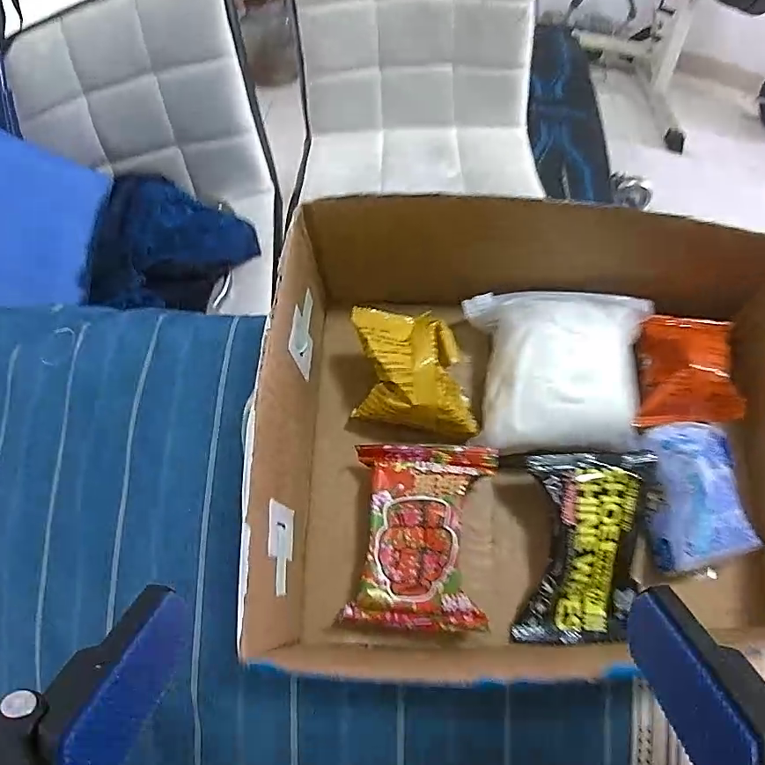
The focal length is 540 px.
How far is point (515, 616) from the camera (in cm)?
31.0
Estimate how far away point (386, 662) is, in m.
0.24
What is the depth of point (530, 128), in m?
1.21
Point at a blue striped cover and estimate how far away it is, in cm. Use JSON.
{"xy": [4, 492], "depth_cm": 32.8}
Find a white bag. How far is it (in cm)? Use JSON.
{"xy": [556, 371], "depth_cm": 30.7}
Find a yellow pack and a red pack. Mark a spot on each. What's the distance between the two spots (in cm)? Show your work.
Yellow pack: at (409, 373), depth ≈ 30.6 cm
Red pack: at (415, 537), depth ≈ 29.8 cm
Gap in the image plane ≈ 9.2 cm
Depth gap = 30.6 − 29.8 = 0.8 cm
Total distance = √(gap in the image plane² + depth gap²) = √(9.2² + 0.8²) = 9.2 cm
